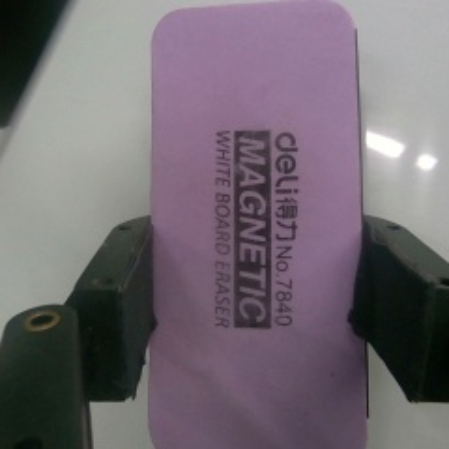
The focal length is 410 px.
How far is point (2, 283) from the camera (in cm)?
16.5
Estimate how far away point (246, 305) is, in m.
0.09
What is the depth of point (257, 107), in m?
0.09
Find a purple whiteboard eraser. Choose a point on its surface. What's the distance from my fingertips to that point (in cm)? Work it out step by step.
Where the fingertips would meet: at (250, 247), depth: about 11.2 cm
Purple whiteboard eraser: at (259, 350), depth: about 8.8 cm
Ahead = object depth - fingertip depth = 8.8 - 11.2 = -2.4 cm
Right of the fingertips: about 0.0 cm
Down from the fingertips: about 2.1 cm
Distance = sqrt(ahead^2 + right^2 + down^2) = sqrt((-2.4)^2 + 0.0^2 + 2.1^2) = 3.2 cm
